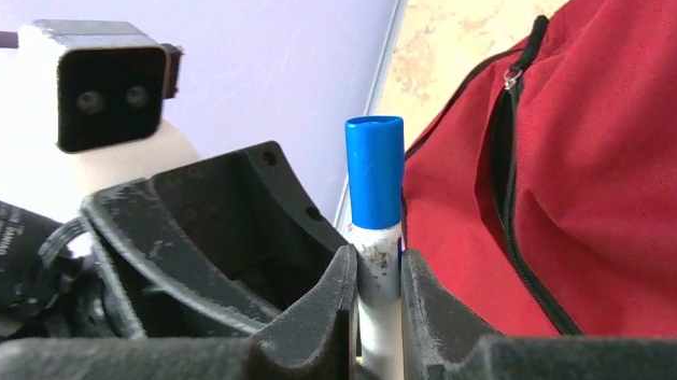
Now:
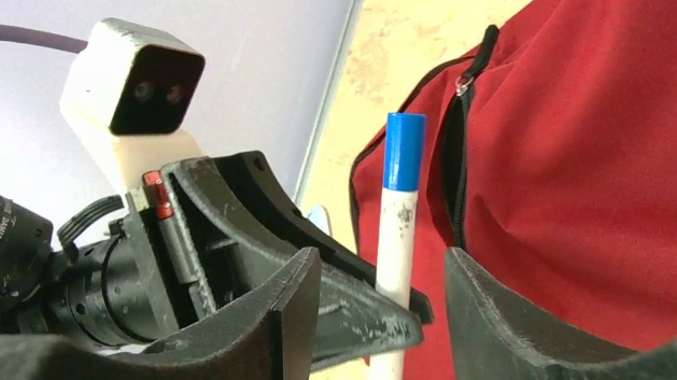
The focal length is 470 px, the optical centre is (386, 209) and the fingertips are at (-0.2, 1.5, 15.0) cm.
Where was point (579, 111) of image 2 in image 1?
[636, 100]
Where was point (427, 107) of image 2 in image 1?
[474, 102]
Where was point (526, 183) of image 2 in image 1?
[580, 177]
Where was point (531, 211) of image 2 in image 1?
[584, 206]
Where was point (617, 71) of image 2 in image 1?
out of view
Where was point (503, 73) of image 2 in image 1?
[553, 64]
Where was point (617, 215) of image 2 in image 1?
out of view
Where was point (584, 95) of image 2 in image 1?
[642, 83]
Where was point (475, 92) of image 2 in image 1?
[524, 84]
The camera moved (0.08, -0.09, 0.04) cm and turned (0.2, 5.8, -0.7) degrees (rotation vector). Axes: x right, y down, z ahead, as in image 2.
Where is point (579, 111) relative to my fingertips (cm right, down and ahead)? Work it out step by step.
Same point in image 1: (636, 100)
Lens distortion: small
Corrected for the turn = (636, 100) rotated by (-0.2, -5.8, 0.7) degrees = (579, 109)
Shift in y = 109 - 111 = -2 px, too small to triangulate
Depth by eye: about 23.1 cm
Right of the camera = (x - centre x) * depth / focal length = (579 - 386) * 23.1 / 470 = 9.5 cm
Down from the camera = (y - centre y) * depth / focal length = (111 - 209) * 23.1 / 470 = -4.8 cm
Offset = (right, down, depth) - fingertips = (9.5, -4.8, 23.1) - (-0.2, 1.5, 15.0) = (9.7, -6.3, 8.1) cm
Between the fingers? no
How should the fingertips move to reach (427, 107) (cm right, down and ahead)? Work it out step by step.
Same point in image 1: (474, 102)
Lens distortion: small
Corrected for the turn = (474, 102) rotated by (-0.2, -5.8, 0.7) degrees = (427, 106)
Shift in y = 106 - 107 = -1 px, too small to triangulate
Depth by eye: about 38.9 cm
Right of the camera = (x - centre x) * depth / focal length = (427 - 386) * 38.9 / 470 = 3.4 cm
Down from the camera = (y - centre y) * depth / focal length = (107 - 209) * 38.9 / 470 = -8.4 cm
Offset = (right, down, depth) - fingertips = (3.4, -8.4, 38.9) - (-0.2, 1.5, 15.0) = (3.6, -9.9, 23.9) cm
Between the fingers? no
